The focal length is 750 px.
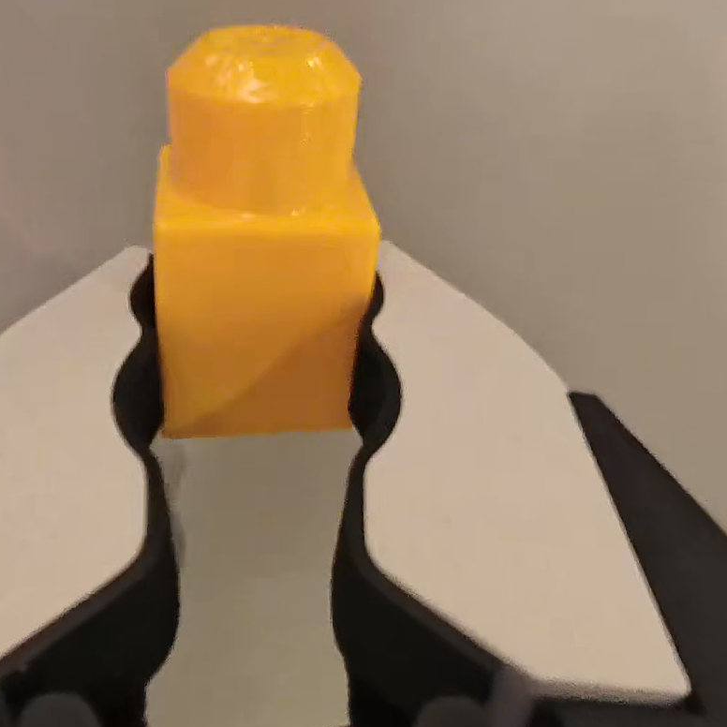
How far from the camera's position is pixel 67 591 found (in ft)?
0.220

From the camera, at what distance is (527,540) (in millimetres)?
78

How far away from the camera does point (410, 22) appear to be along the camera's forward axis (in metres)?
0.274

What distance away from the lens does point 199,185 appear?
0.100m

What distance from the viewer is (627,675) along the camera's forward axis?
6.8cm

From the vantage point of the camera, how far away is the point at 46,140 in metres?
0.205

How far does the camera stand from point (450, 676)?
70 mm
